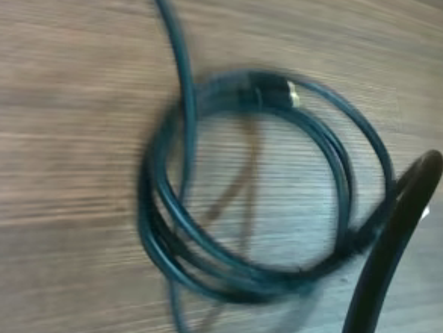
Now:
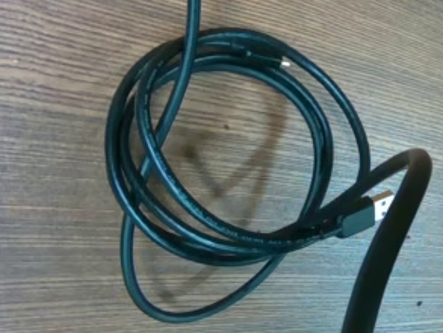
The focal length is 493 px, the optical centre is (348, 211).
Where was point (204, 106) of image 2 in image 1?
[92, 189]
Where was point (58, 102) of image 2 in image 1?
out of view
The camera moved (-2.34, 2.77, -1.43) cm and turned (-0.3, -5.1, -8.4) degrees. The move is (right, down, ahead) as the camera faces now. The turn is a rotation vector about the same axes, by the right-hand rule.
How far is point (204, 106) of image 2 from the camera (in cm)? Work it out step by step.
Match in image 1: (92, 189)
Lens distortion: small
Without the rotation = (92, 189) rotated by (0.3, 5.1, 8.4) degrees = (151, 155)
Parallax in x = 151 − 204 = -53 px
Pixels from centre = 151 − 348 = -197 px
Depth = (focal length × move right − pixels from centre × move ahead) ÷ parallax = (493 × (-2.34) − (-197) × (-1.43)) ÷ (-53) = (-1153.62 − 281.71) ÷ (-53) = -1435.33 ÷ (-53) = 27.1 cm
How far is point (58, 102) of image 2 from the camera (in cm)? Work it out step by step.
Match in image 1: out of view, so can't triangulate
Estimated depth ≈ 22.5 cm
